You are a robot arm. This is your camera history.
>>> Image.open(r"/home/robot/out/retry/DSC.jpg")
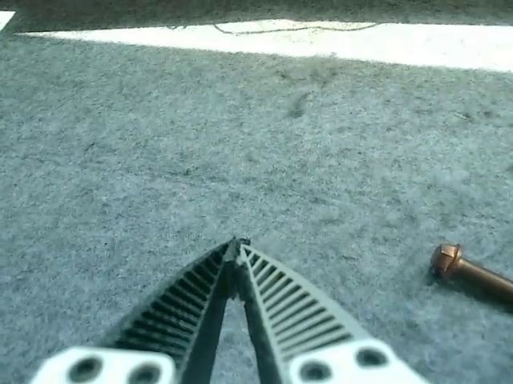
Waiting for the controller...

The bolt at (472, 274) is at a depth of 186 mm.
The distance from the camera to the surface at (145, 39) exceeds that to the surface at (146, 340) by 281 mm.
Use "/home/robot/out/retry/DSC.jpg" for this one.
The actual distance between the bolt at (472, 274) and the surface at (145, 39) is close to 347 mm.
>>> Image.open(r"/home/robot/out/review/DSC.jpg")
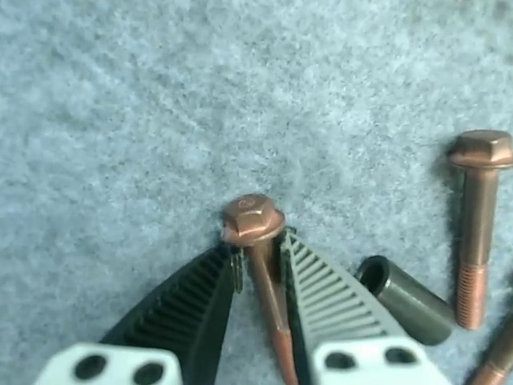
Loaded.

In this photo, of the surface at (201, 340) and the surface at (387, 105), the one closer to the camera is the surface at (201, 340).
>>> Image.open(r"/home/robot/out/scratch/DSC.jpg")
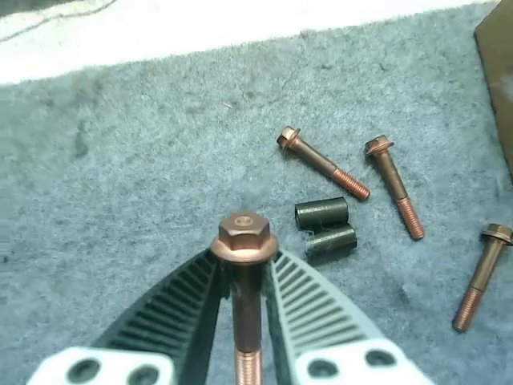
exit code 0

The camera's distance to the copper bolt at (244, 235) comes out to 108 mm.
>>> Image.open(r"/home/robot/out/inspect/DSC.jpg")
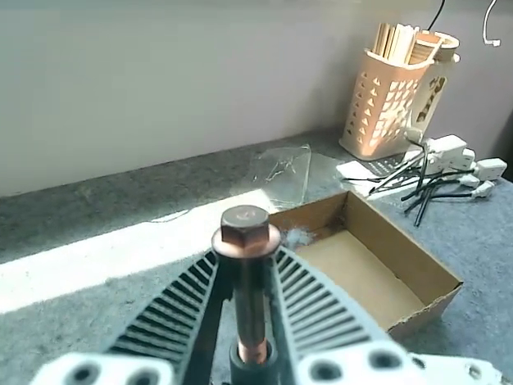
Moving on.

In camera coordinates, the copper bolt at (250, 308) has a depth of 120 mm.
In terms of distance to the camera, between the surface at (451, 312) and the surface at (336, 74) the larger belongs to the surface at (336, 74).
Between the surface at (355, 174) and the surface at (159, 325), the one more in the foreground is the surface at (159, 325).
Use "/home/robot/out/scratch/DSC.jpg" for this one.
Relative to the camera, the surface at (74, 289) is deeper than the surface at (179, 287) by 161 mm.
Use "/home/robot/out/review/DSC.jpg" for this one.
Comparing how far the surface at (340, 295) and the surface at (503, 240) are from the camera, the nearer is the surface at (340, 295).
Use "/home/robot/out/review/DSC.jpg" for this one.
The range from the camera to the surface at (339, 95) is 117 mm.
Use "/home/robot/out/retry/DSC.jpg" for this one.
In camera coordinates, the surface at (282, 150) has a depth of 259 mm.
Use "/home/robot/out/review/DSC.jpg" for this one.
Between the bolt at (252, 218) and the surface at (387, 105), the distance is 59 mm.
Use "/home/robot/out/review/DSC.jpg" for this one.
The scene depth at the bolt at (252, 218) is 109 mm.
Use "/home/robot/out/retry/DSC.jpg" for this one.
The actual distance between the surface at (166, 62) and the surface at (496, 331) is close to 321 mm.
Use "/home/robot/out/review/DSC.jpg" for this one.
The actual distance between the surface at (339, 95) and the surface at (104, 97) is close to 73 mm.
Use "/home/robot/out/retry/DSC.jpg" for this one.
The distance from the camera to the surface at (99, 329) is 205 mm.
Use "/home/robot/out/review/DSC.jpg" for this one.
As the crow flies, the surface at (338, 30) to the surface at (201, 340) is 97 mm.
